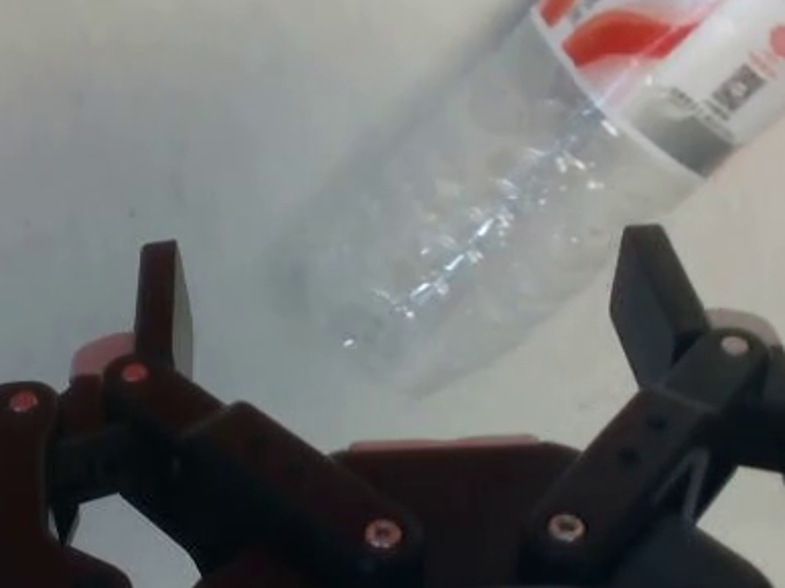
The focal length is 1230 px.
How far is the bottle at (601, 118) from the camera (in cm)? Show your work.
Real size: about 7.0 cm
Edge pixels: (514, 20), (676, 202)
Apparent size = sqrt((676 - 514)^2 + (202 - 20)^2) = 244 px
Distance from the camera = focal length * real size / apparent size = 1230 * 7.0 / 244 = 35.3 cm
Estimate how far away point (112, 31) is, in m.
0.361
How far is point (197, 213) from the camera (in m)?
0.406
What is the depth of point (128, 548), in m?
0.514
